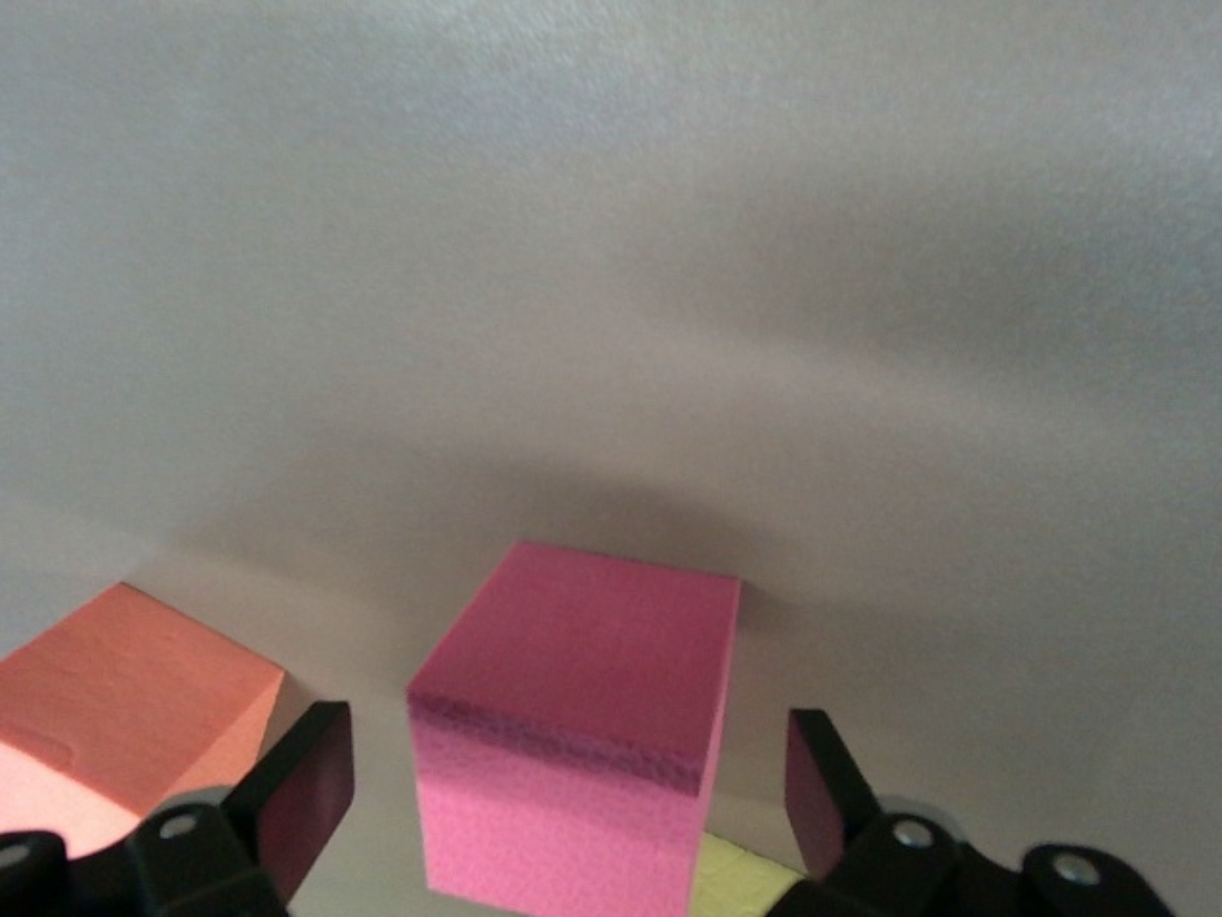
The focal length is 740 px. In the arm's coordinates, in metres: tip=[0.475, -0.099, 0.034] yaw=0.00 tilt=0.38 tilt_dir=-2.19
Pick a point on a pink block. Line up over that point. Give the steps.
Pink block: pixel (566, 707)
Going straight down, the gripper lands at: (570, 746)
Gap right in the image: about 0.004 m
Gap up in the image: about 0.023 m
Image right, in the arm's axes = (cos(yaw), sin(yaw)) = (cos(0.00), sin(0.00)) = (1.000, 0.000)
Image up, in the arm's axes = (-sin(yaw), cos(yaw)) = (0.000, 1.000)
Move = gap right * image right + gap up * image up = 0.004 * (1.000, 0.000) + 0.023 * (0.000, 1.000) = (0.004, 0.023) m
Goal = tip + move = (0.475, -0.099) + (0.004, 0.023) = (0.479, -0.076) m
Distance to move = sqrt(0.004^2 + 0.023^2) = 0.023 m
Lined up already (within 0.02 m)? 0.023 >= 0.02, so no
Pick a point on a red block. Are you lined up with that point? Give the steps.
Red block: pixel (134, 707)
Going straight down, the gripper lands at: (570, 746)
Gap right in the image: about -0.132 m
Gap up in the image: about -0.020 m, after correcting for the viewing angle (in raw pixels, the point is above the landing spot)
Image right, in the arm's axes = (cos(yaw), sin(yaw)) = (cos(0.00), sin(0.00)) = (1.000, 0.000)
Image up, in the arm's axes = (-sin(yaw), cos(yaw)) = (0.000, 1.000)
Move = gap right * image right + gap up * image up = -0.132 * (1.000, 0.000) + (-0.020) * (0.000, 1.000) = (-0.132, -0.020) m
Goal = tip + move = (0.475, -0.099) + (-0.132, -0.020) = (0.343, -0.119) m
Distance to move = sqrt((-0.132)^2 + (-0.020)^2) = 0.134 m
Lined up (within 0.02 m)? 0.134 >= 0.02, so no
